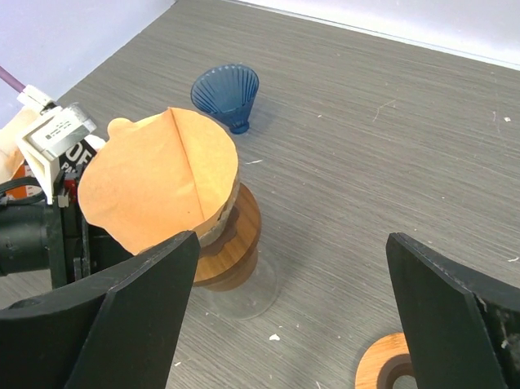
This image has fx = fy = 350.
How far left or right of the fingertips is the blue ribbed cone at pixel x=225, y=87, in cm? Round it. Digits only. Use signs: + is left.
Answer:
10
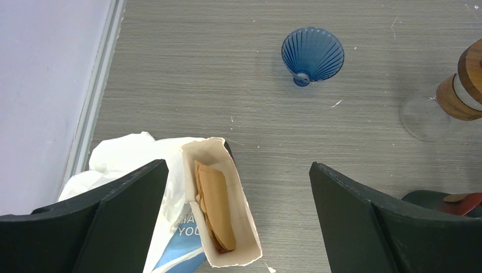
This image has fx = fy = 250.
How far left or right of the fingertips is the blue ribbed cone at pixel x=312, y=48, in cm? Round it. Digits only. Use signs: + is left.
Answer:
-12
